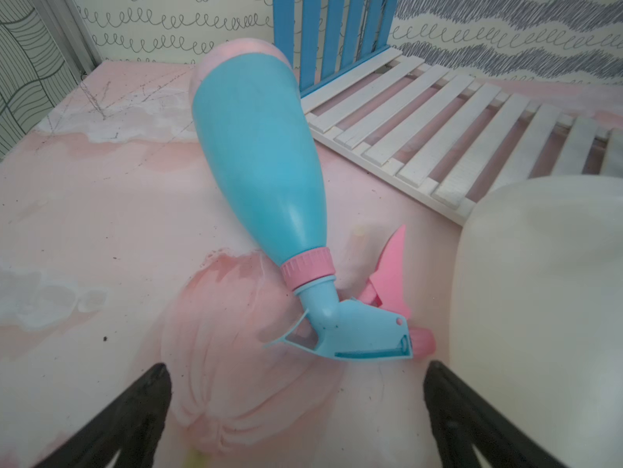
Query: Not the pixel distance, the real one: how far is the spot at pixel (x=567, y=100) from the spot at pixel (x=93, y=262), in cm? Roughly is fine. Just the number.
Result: 53
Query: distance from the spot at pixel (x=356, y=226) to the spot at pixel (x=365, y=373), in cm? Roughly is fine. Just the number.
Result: 9
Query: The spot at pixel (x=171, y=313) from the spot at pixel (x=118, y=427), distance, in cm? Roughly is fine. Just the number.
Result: 10
